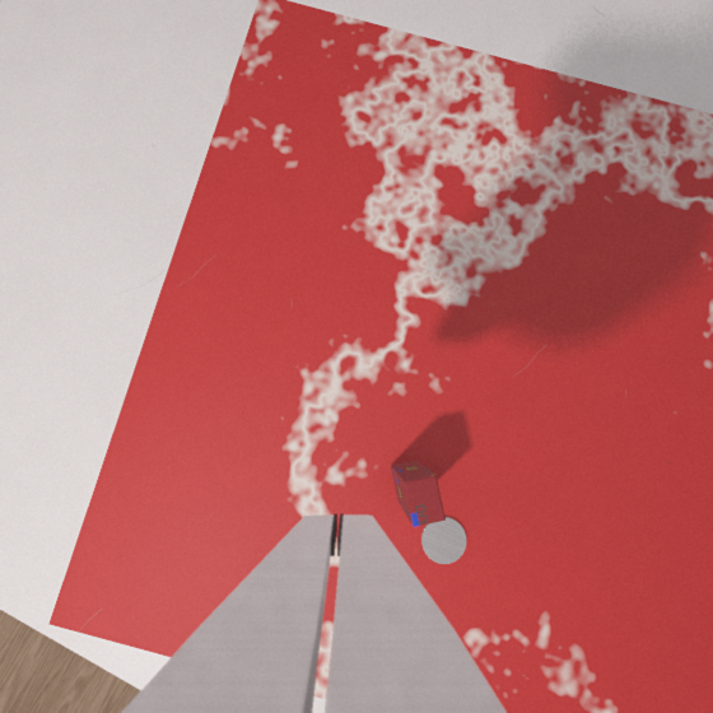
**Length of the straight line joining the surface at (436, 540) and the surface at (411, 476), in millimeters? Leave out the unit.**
65

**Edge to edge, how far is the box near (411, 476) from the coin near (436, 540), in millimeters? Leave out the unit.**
14

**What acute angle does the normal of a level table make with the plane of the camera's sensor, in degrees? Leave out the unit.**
83

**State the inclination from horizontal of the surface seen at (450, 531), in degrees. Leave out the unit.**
0

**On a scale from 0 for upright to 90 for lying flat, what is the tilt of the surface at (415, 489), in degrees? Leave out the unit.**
89

